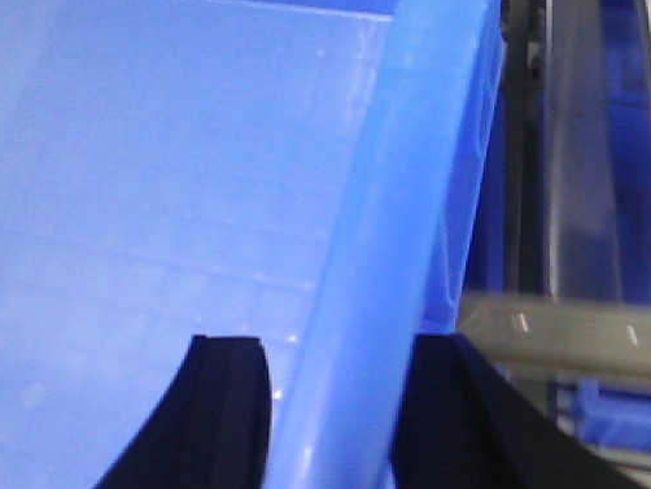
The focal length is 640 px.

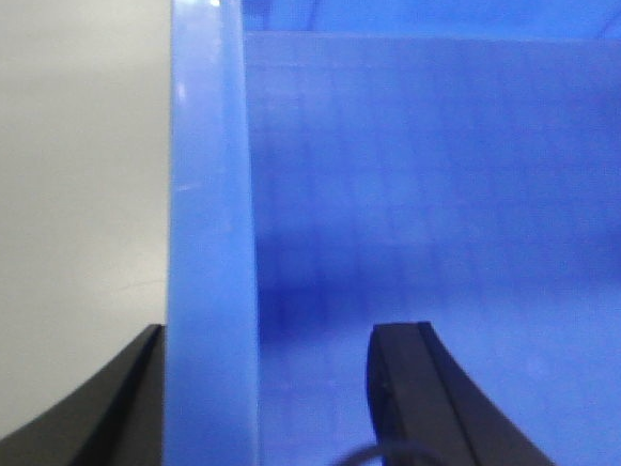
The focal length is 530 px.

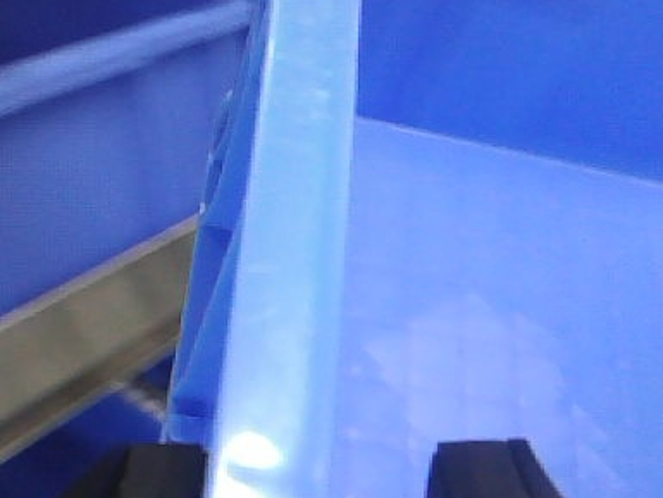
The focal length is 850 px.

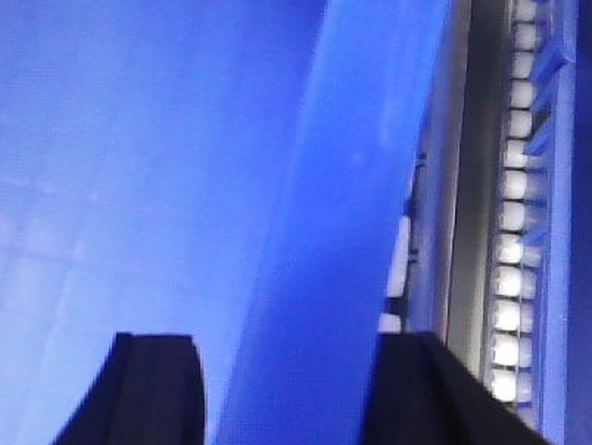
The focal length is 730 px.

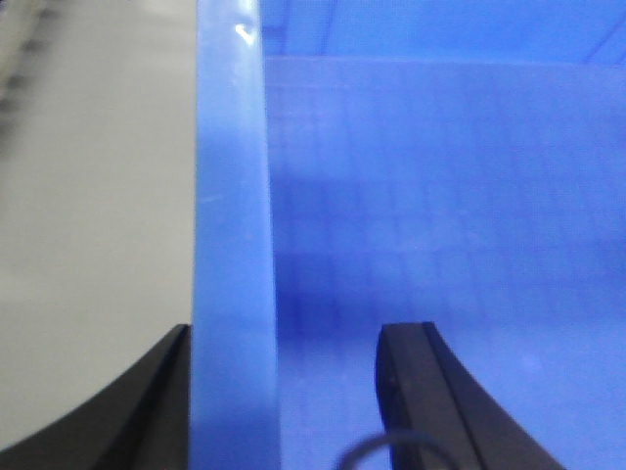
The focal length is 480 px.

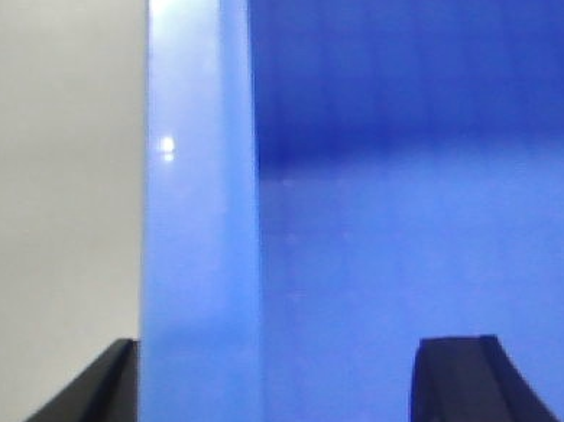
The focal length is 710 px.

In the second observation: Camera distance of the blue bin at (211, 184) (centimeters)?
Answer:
Approximately 11.0 cm.
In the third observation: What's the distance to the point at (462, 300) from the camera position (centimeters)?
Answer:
31.3 cm or so.
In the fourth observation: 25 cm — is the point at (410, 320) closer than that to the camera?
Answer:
no
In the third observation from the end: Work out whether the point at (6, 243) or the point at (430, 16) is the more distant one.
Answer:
I'd go with the point at (6, 243).
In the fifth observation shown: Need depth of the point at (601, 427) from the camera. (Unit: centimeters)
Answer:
I'd estimate 25.0 cm.
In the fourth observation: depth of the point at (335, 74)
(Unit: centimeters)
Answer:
It's roughly 11.6 cm from the lens.
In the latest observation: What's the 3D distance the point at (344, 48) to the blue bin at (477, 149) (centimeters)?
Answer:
Close to 6.9 cm.
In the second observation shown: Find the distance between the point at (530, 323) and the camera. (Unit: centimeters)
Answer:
Close to 27.5 cm.
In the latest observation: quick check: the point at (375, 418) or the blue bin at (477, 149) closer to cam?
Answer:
The point at (375, 418) is closest.
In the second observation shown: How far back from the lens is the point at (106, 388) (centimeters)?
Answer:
It's 8.9 cm away.
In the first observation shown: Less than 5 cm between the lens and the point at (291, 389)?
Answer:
no
